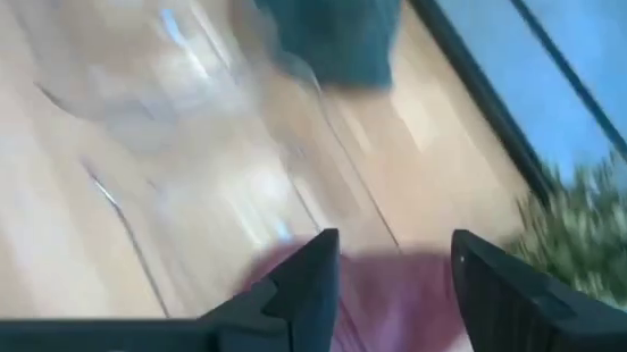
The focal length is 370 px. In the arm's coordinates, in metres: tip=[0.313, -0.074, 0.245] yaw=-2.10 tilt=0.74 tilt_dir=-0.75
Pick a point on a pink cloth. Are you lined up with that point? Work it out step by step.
Pink cloth: at (399, 325)
Where the gripper would land if lowered straight down: (348, 289)
Offset right in the image: about 0.023 m
Offset up in the image: about -0.017 m
Image right, in the arm's axes = (cos(yaw), sin(yaw)) = (cos(-2.10), sin(-2.10)) = (-0.505, -0.863)
Image up, in the arm's axes = (-sin(yaw), cos(yaw)) = (0.863, -0.505)
Move = offset right * image right + offset up * image up = 0.023 * (-0.505, -0.863) + (-0.017) * (0.863, -0.505) = (-0.026, -0.011) m
New position = tip + move = (0.313, -0.074) + (-0.026, -0.011) = (0.287, -0.085) m
Distance to move = sqrt((-0.026)^2 + (-0.011)^2) = 0.028 m
Lined up (within 0.02 m)? 0.028 >= 0.02, so no
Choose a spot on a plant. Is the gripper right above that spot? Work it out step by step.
Plant: at (626, 242)
Where the gripper would land if lowered straight down: (348, 289)
Offset right in the image: about 0.165 m
Offset up in the image: about 0.031 m
Image right, in the arm's axes = (cos(yaw), sin(yaw)) = (cos(-2.10), sin(-2.10)) = (-0.505, -0.863)
Image up, in the arm's axes = (-sin(yaw), cos(yaw)) = (0.863, -0.505)
Move = offset right * image right + offset up * image up = 0.165 * (-0.505, -0.863) + 0.031 * (0.863, -0.505) = (-0.057, -0.158) m
New position = tip + move = (0.313, -0.074) + (-0.057, -0.158) = (0.256, -0.232) m
Distance to move = sqrt((-0.057)^2 + (-0.158)^2) = 0.168 m
Lined up (within 0.02 m)? 0.168 >= 0.02, so no
